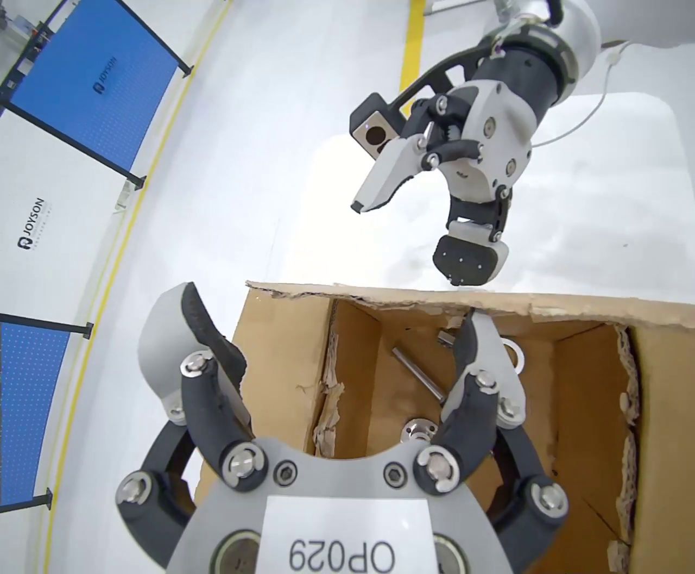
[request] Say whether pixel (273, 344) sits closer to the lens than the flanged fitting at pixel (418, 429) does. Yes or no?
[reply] yes
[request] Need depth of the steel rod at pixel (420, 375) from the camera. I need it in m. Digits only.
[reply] 0.343
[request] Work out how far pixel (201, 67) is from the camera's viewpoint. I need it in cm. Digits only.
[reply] 268.3
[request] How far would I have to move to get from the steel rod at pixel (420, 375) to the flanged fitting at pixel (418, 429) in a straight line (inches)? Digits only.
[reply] 2.6
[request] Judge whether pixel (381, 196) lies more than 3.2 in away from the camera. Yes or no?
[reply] yes
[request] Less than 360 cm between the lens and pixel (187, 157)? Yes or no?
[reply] yes
